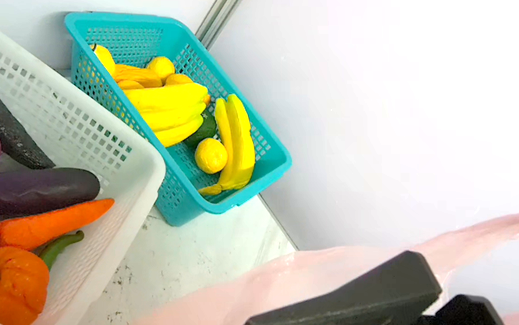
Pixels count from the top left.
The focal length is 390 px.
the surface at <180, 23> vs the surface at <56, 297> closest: The surface at <56, 297>.
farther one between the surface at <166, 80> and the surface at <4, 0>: The surface at <166, 80>.
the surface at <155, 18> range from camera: 688 mm.
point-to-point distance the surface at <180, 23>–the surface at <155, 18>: 67 mm.
